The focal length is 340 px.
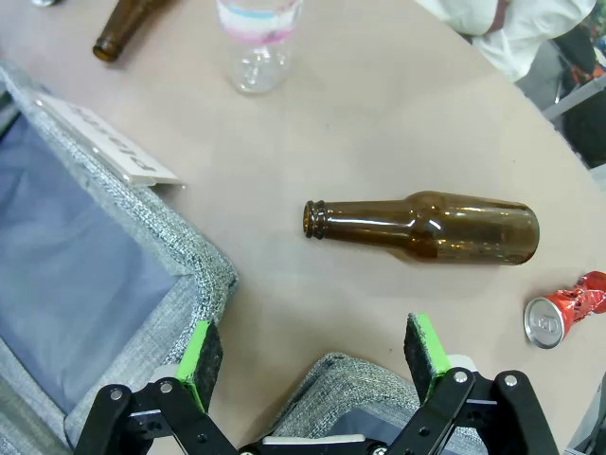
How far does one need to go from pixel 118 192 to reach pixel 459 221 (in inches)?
8.62

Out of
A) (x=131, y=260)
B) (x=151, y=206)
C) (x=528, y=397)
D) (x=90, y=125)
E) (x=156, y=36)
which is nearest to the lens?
(x=528, y=397)

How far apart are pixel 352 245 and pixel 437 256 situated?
6.7cm

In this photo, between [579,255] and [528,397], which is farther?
[579,255]

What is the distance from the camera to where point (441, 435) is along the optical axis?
0.07 m

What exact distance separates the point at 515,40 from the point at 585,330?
1.345ft

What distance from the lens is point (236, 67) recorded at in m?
0.25

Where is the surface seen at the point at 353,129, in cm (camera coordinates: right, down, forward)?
(4.2, -8.8, 27.9)

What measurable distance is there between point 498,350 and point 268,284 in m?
0.22

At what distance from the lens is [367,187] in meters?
0.27

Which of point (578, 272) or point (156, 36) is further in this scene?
point (578, 272)

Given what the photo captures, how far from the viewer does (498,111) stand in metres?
0.31

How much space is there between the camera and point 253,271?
0.832 feet

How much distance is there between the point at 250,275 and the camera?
25.3cm

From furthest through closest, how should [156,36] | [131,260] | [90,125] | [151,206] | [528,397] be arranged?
1. [156,36]
2. [131,260]
3. [90,125]
4. [151,206]
5. [528,397]

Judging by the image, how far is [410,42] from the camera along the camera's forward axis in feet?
0.99

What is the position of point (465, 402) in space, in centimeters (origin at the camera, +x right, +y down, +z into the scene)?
(4.6, 4.7, 8.1)

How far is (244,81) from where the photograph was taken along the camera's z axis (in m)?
0.26

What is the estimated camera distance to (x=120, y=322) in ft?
0.73

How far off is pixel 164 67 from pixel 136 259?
0.550 feet

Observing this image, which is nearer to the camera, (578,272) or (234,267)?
(234,267)

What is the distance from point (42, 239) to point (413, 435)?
28.8 cm

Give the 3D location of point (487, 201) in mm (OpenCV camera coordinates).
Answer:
(144, -26, 242)
